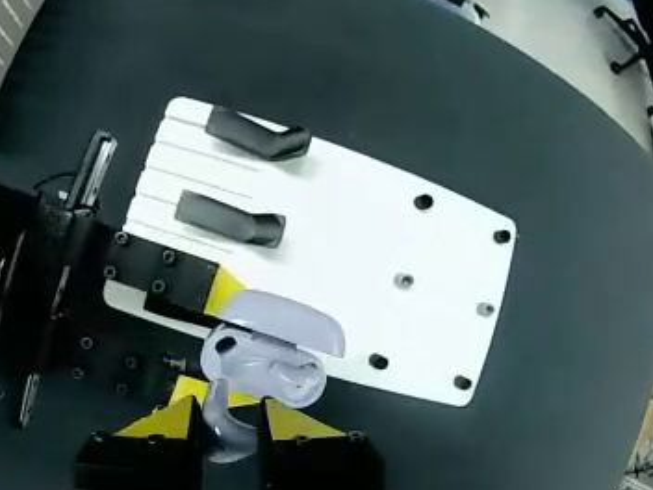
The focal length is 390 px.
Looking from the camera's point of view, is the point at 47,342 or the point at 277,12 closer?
the point at 47,342

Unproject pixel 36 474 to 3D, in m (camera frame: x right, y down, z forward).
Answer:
(-0.226, 0.196, 0.215)

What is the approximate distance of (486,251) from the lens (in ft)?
1.006

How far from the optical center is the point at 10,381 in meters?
0.113

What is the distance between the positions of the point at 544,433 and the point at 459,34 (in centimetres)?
40.1

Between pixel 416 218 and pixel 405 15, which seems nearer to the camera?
pixel 416 218

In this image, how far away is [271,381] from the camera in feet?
0.463

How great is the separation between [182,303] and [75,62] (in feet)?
0.831

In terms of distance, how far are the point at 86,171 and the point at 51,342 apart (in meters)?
0.071

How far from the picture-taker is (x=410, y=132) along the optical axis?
0.307 m

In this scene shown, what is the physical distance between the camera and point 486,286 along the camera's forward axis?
30.5cm

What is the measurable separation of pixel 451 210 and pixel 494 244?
1.97 inches

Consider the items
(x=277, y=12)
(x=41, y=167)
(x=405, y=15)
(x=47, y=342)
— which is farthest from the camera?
(x=405, y=15)

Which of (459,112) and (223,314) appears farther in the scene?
(459,112)

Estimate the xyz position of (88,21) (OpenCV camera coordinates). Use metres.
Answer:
(-0.193, -0.200, 0.252)

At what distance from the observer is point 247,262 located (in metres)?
0.261

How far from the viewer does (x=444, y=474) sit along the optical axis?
299mm

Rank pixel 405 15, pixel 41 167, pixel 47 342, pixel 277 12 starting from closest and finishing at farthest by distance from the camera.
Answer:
pixel 47 342, pixel 41 167, pixel 277 12, pixel 405 15

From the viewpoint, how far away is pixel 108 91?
0.830 ft

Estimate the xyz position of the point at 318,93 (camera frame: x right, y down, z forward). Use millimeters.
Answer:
(-2, -118, 291)

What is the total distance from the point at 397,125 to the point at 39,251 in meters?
0.269

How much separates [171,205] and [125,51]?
0.466 feet

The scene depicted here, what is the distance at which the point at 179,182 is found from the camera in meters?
0.253
